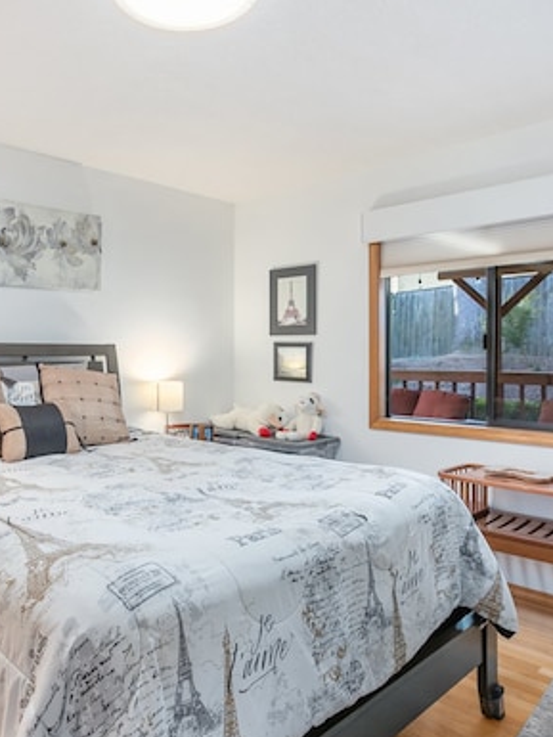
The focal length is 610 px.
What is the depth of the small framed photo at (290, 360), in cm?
430.1
